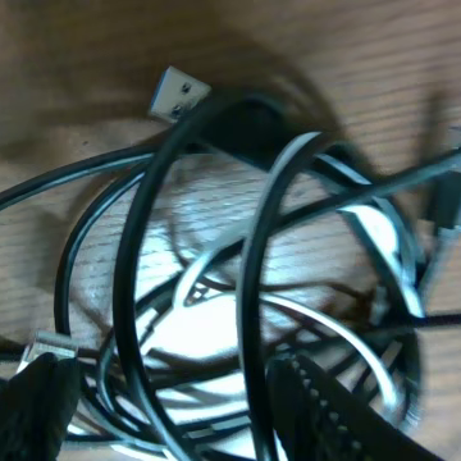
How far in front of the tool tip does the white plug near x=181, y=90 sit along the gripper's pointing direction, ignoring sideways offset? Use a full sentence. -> The white plug near x=181, y=90 lies ahead of the gripper tips, along the gripper axis, by 4.2 centimetres.
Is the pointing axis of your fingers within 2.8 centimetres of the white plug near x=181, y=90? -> no
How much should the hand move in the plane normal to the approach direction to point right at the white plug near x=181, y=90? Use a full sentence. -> The sideways and vertical offset from the gripper's axis to the white plug near x=181, y=90 is 0.3 centimetres right and 5.7 centimetres up.
